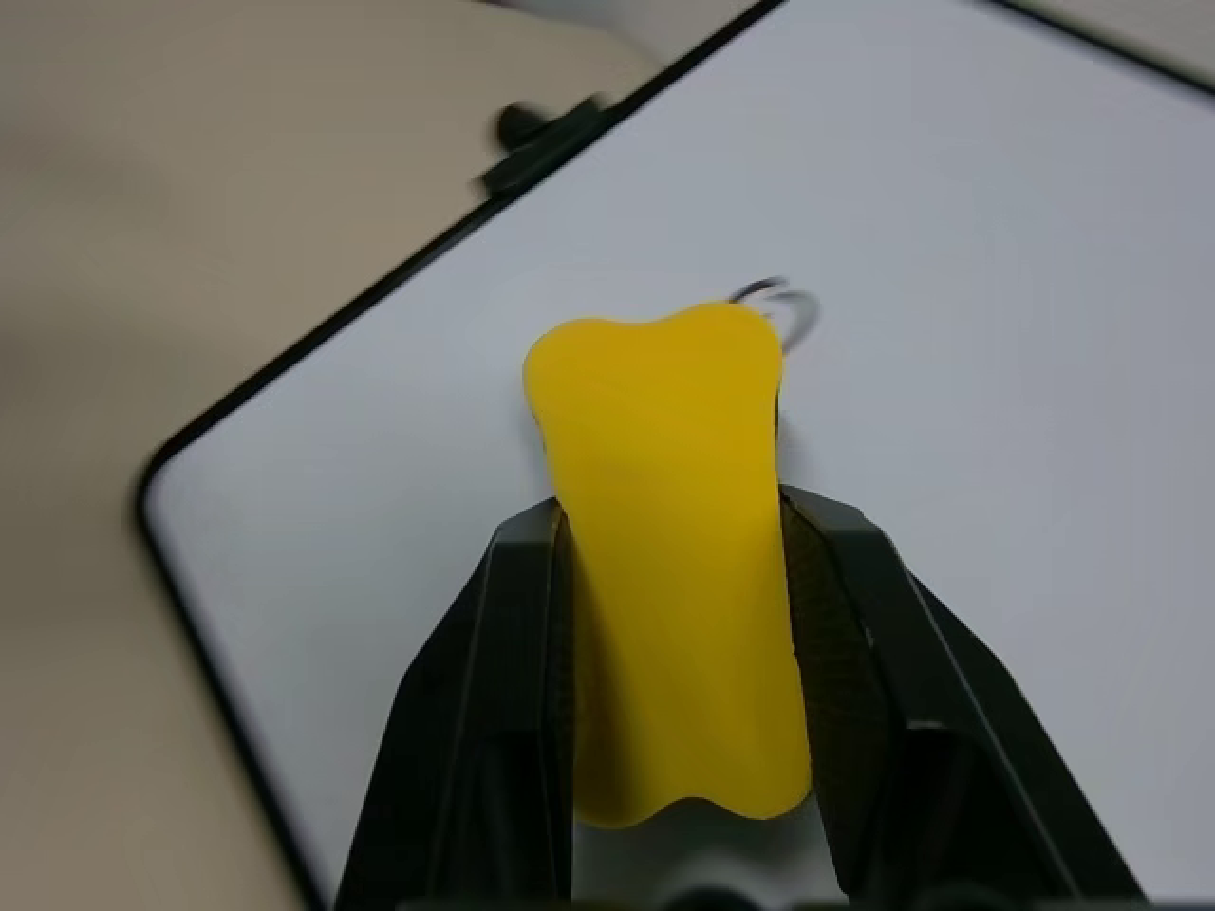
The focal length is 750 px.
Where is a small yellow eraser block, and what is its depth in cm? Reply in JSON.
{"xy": [655, 412], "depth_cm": 10.0}
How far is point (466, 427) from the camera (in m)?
0.13
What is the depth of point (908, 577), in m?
0.07
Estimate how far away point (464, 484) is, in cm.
12.7
